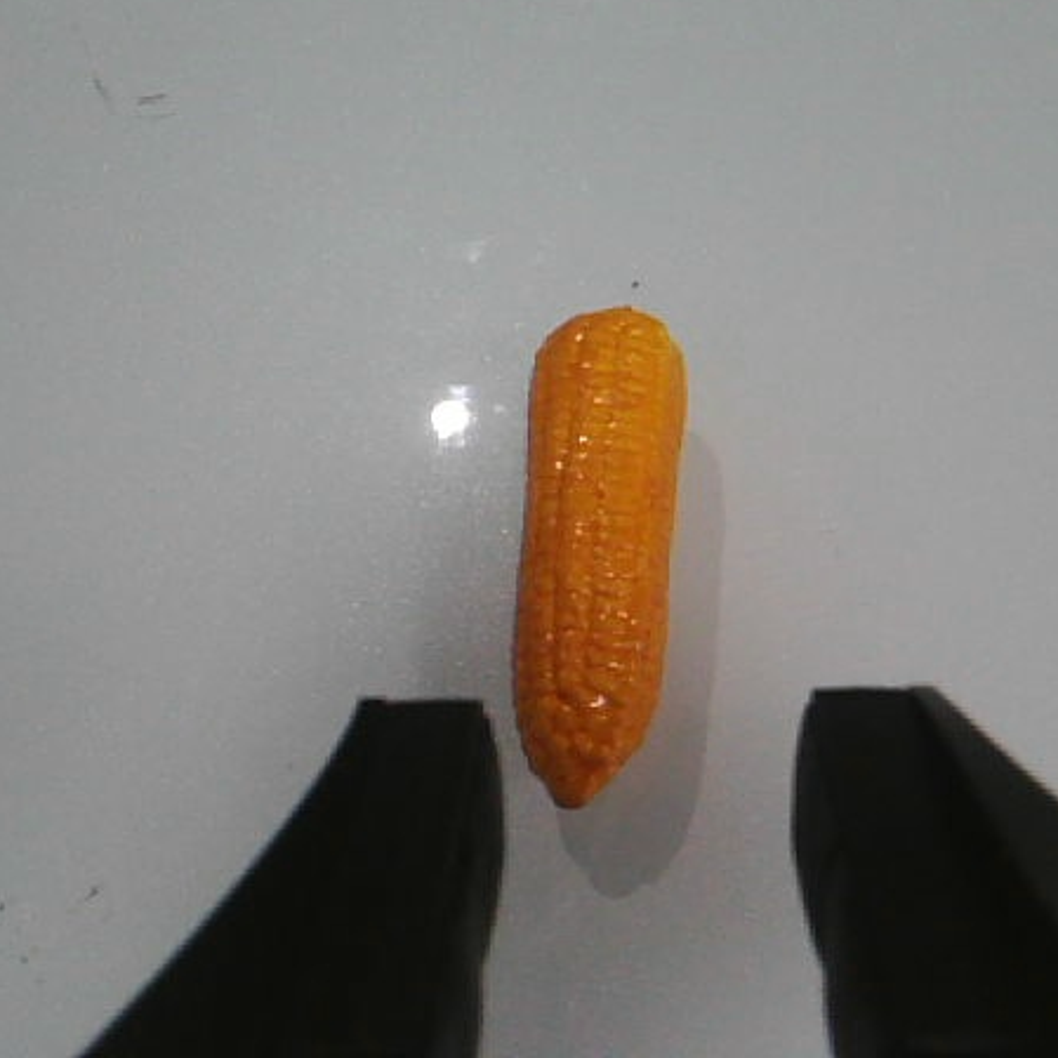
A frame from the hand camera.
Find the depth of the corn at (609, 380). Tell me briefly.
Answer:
It's 310 mm away.
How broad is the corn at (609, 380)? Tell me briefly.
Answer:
37 mm, roughly.
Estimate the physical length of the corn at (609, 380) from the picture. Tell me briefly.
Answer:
I make the corn at (609, 380) about 133 mm.
